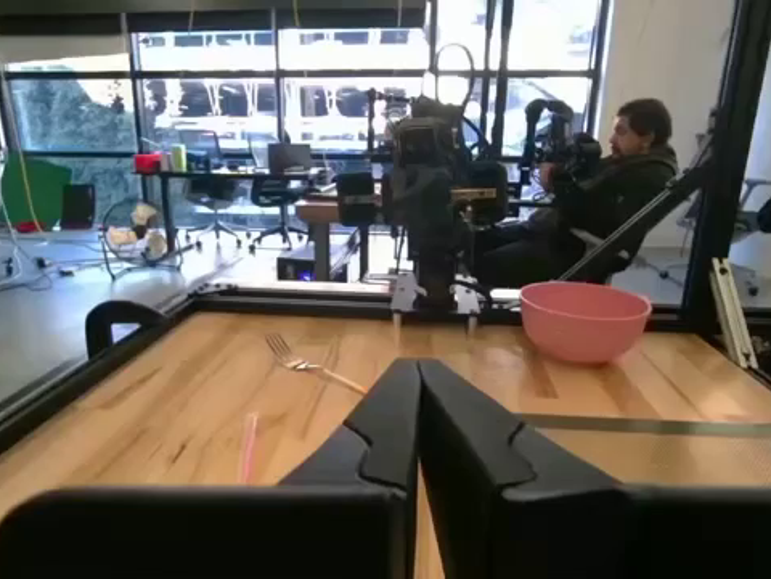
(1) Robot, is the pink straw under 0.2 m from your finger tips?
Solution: No.
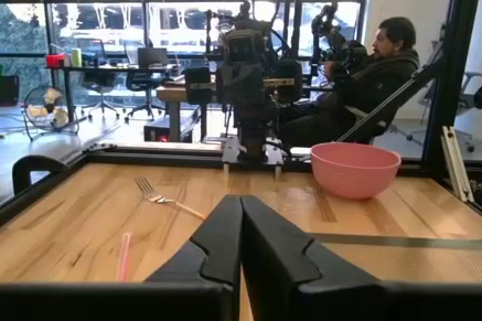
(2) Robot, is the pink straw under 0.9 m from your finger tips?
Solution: Yes.
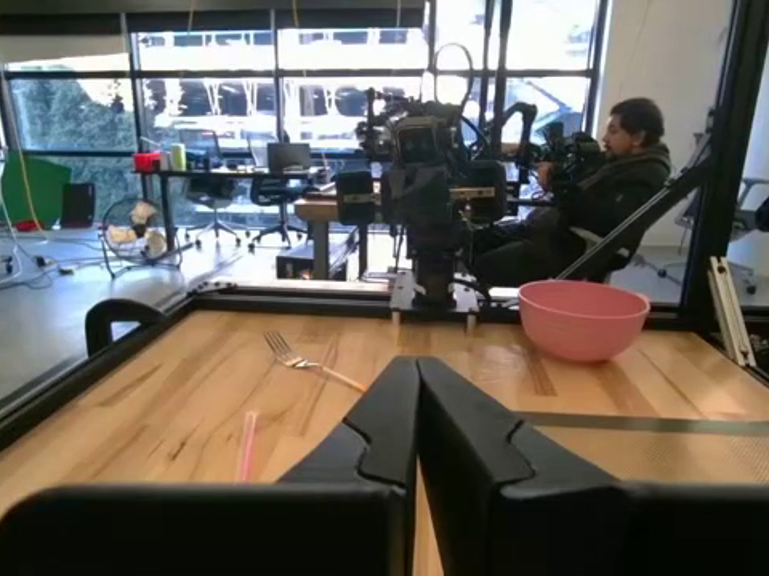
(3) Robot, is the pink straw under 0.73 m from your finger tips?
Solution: Yes.
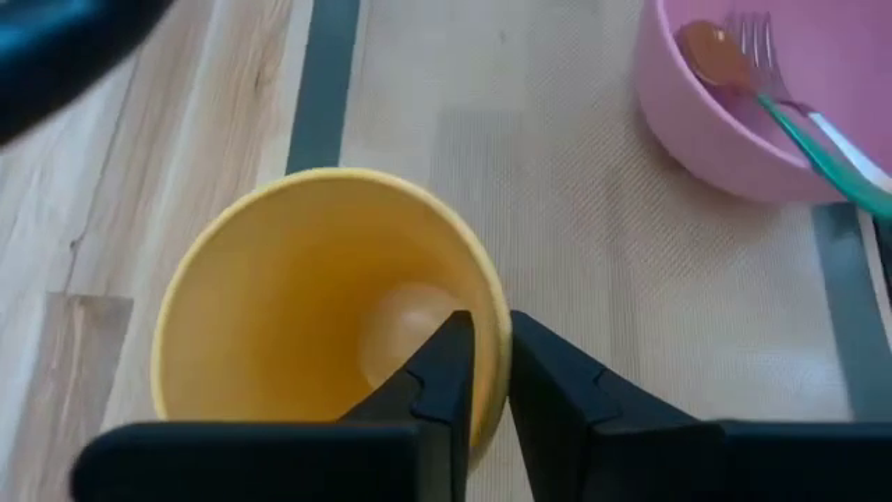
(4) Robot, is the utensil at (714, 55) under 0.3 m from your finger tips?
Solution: Yes.
